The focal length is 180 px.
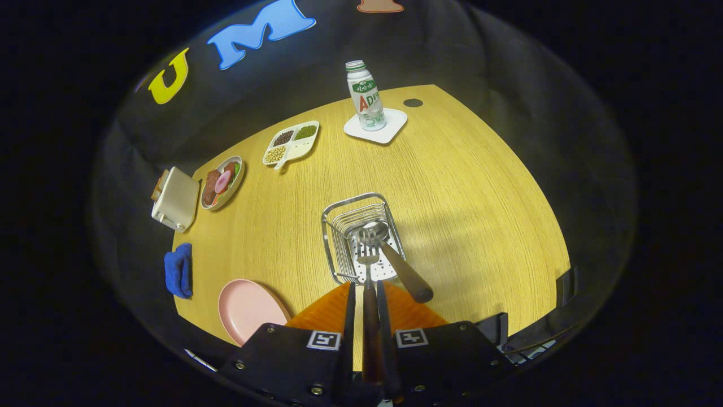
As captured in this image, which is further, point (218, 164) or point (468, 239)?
point (218, 164)

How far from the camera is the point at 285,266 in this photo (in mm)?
269

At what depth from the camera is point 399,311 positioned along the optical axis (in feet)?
0.304

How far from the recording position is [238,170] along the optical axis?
1.390 ft

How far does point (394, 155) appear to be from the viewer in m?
0.334

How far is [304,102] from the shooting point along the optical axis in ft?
1.671

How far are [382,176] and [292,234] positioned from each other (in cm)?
19.1

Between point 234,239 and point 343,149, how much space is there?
0.333 meters

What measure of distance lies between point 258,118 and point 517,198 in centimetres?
80.0

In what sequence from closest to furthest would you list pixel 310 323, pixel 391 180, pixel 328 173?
pixel 310 323, pixel 391 180, pixel 328 173

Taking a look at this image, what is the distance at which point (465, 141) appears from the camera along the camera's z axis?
31.1 centimetres

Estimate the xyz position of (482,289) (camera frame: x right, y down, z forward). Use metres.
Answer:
(0.150, 0.117, 0.185)

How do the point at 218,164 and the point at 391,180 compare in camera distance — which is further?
the point at 218,164

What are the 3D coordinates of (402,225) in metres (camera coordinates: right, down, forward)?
(0.051, 0.023, 0.260)

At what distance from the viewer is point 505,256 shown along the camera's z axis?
0.196 metres

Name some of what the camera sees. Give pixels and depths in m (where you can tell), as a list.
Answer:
- crumpled blue cloth (179, 270)
- cream boxy toaster (175, 199)
- green label (365, 95): 0.299 m
- square white coaster (391, 126): 0.374 m
- brown wooden handle (396, 257)
- matte pink round plate (248, 307): 0.234 m

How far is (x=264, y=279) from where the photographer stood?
10.42 inches

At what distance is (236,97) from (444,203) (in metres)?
0.746
